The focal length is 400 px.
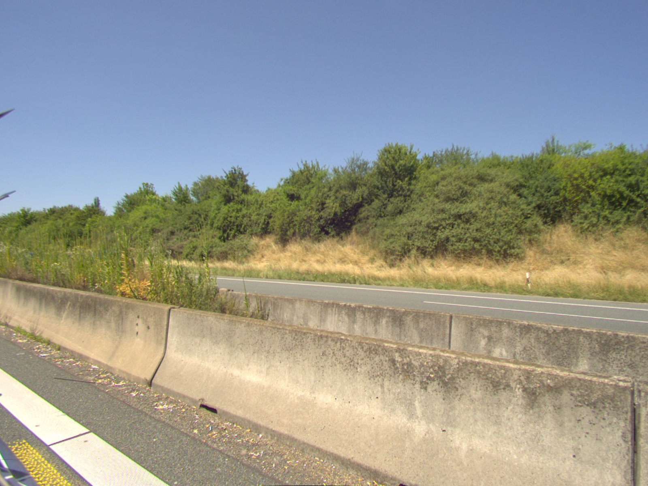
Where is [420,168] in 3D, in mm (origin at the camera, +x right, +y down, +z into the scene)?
(7649, -5729, 32328)

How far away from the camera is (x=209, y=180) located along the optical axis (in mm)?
53830

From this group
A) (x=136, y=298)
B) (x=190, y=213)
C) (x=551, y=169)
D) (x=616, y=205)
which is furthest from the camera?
(x=190, y=213)

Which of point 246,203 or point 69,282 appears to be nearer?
point 69,282

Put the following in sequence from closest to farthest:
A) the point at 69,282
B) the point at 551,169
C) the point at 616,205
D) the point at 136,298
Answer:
1. the point at 136,298
2. the point at 69,282
3. the point at 616,205
4. the point at 551,169

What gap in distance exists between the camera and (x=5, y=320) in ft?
24.3

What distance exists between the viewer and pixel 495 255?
23.9 m

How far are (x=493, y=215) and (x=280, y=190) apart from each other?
22373mm

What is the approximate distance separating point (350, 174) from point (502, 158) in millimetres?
11992

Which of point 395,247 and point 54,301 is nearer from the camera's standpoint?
point 54,301

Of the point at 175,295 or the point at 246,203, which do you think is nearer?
the point at 175,295

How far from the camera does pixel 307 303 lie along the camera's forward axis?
1287 centimetres

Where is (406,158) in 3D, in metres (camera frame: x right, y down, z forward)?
(6.52, -6.52, 32.08)

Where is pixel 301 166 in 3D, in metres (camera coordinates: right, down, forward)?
(-2.21, -7.35, 39.93)

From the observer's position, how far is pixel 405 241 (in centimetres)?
2697

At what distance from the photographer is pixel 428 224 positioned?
87.7 feet

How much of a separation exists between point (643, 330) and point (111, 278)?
10525mm

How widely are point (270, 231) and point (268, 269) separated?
30.1ft

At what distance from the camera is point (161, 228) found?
166ft

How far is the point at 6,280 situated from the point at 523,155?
29039 mm

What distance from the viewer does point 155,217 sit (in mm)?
51399

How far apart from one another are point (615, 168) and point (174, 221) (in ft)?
141

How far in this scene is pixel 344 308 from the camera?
1147 centimetres
